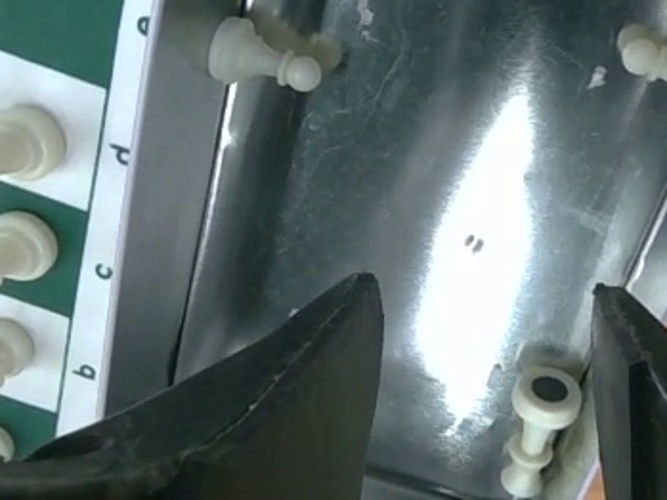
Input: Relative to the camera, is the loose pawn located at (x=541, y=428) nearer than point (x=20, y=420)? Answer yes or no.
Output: Yes
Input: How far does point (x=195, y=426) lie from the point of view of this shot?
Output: The camera is 8.9 cm from point (x=195, y=426).
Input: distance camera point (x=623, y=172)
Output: The depth is 19.9 cm.
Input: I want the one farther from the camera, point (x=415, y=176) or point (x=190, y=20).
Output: Point (x=415, y=176).
